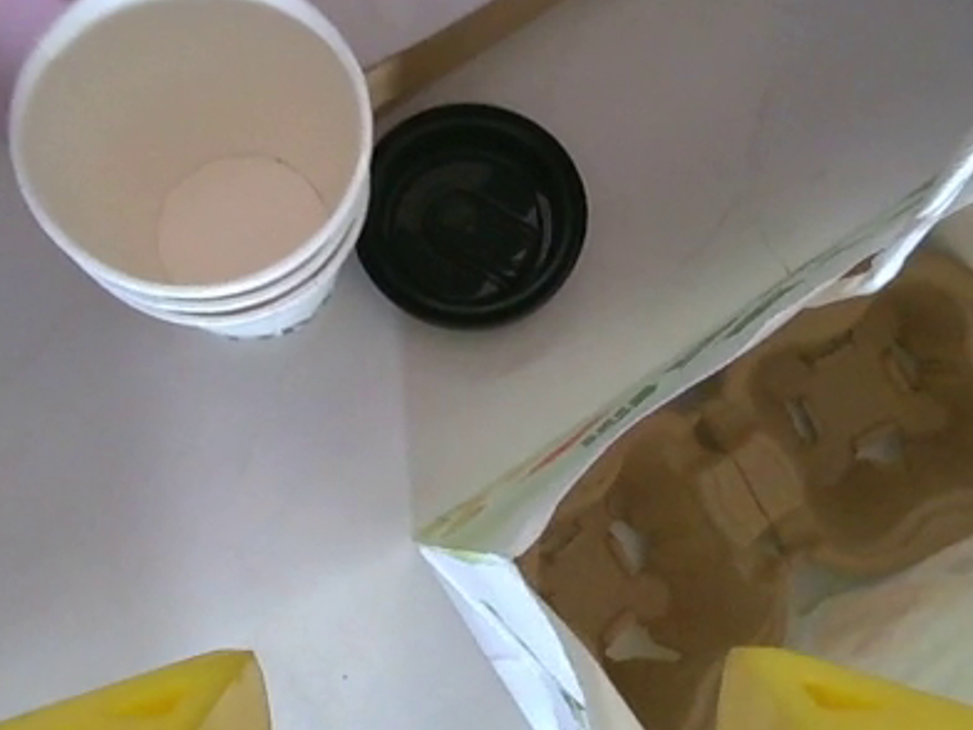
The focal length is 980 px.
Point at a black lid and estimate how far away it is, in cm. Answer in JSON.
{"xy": [472, 237], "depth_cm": 38.5}
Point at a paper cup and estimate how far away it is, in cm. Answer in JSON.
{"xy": [192, 108], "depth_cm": 31.1}
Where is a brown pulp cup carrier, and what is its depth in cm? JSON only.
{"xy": [882, 430], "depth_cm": 38.6}
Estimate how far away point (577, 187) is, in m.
0.374
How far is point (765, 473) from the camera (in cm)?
35.6
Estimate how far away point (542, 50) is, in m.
0.410
